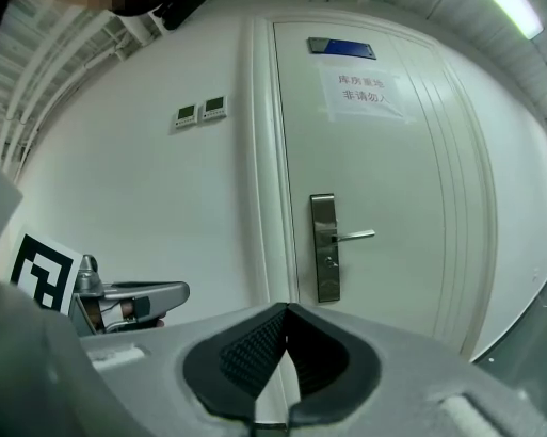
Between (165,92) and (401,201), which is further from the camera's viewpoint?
(165,92)

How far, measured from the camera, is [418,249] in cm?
42.1

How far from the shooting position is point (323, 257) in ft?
1.46

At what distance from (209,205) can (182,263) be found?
0.21m

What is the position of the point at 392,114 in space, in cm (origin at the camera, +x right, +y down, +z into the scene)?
(42.6, -38.5, 43.6)

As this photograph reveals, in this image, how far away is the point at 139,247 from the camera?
511 millimetres

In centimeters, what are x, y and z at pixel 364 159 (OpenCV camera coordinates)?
(28.3, -19.0, 44.6)

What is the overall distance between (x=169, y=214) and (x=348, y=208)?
57.7 centimetres

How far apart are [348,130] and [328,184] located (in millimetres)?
201

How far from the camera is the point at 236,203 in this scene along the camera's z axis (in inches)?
18.77

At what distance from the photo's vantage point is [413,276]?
0.42 metres

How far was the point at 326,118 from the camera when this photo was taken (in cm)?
46.0

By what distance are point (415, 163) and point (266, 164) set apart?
51.6 cm

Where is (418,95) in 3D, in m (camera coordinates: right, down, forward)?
(0.595, -0.528, 0.421)

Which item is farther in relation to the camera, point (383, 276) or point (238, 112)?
point (238, 112)

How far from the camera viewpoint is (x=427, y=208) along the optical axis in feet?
1.38

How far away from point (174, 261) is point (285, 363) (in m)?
0.52

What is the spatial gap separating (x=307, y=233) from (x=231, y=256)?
0.774ft

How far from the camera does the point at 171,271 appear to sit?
1.626 ft

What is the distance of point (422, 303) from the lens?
41.2cm

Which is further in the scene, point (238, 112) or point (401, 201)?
point (238, 112)
